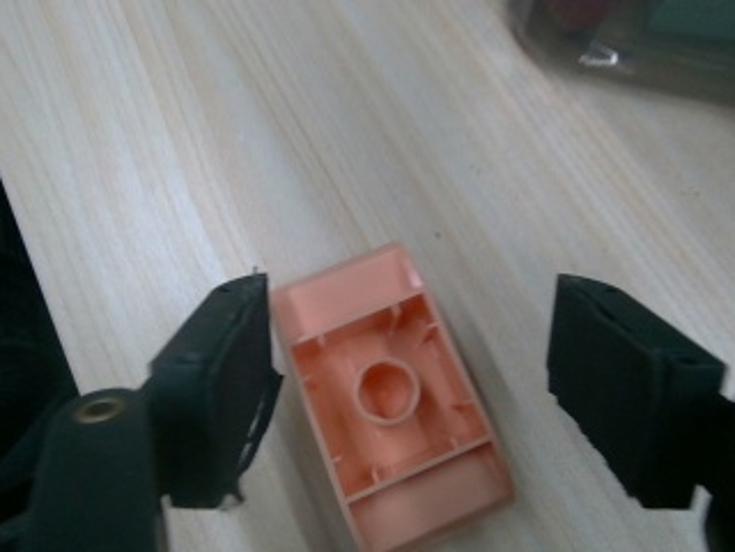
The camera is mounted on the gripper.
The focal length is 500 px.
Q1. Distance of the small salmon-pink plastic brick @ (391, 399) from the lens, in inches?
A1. Close to 4.0 inches.

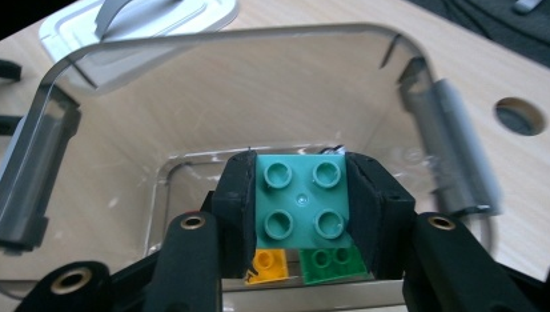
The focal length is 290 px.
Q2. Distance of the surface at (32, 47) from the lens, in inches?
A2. Close to 15.1 inches.

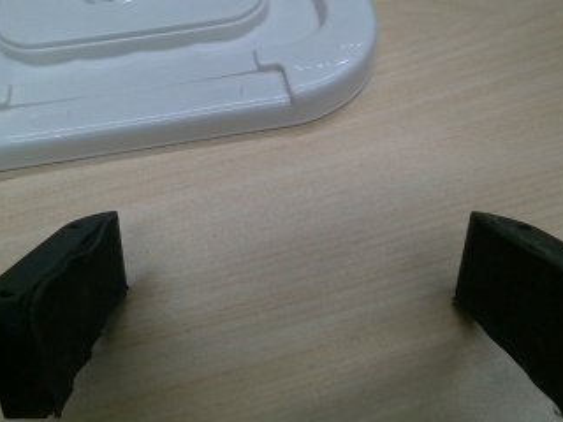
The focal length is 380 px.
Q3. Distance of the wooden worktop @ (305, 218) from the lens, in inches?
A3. Close to 4.5 inches.

